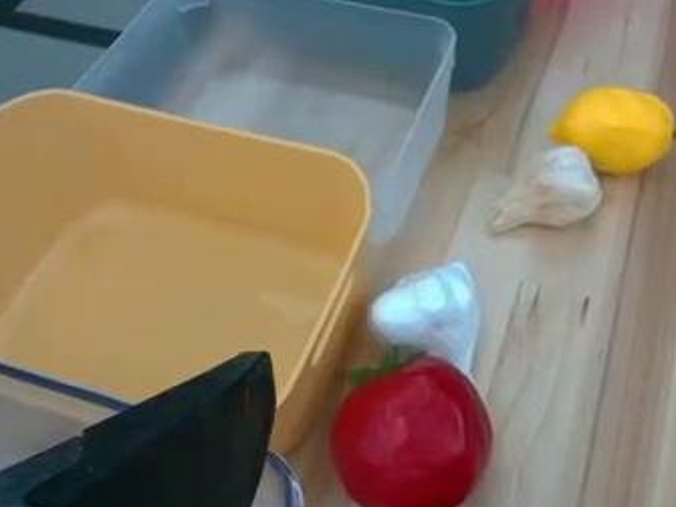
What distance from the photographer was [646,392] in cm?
30.3

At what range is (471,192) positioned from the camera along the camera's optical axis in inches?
15.26

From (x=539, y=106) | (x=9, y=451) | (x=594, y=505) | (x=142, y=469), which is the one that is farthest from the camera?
(x=539, y=106)

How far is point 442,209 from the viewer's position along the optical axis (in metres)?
0.38

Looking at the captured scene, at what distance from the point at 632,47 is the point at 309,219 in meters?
0.27

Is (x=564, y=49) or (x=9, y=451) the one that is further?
(x=564, y=49)

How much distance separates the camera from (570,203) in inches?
13.45

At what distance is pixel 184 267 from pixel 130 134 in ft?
0.25

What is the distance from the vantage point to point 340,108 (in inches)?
17.39

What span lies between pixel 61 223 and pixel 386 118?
201 mm

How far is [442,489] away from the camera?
0.25 meters

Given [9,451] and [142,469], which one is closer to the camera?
[142,469]

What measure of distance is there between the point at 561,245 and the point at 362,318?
0.12 meters

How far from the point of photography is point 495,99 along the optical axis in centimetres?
42.7

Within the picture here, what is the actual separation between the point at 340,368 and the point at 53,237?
0.600 ft

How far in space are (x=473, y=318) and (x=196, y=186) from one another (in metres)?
0.17

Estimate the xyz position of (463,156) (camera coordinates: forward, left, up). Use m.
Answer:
(0.404, -0.079, 0.061)

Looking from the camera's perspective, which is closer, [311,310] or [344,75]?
[311,310]

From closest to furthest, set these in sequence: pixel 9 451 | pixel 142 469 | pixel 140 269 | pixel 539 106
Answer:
pixel 142 469
pixel 9 451
pixel 140 269
pixel 539 106

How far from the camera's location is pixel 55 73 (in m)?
1.81

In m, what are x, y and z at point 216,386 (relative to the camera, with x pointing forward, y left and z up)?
(0.095, 0.016, -0.019)

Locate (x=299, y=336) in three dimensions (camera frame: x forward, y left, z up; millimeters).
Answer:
(348, 18, -43)

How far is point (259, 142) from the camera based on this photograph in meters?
0.32
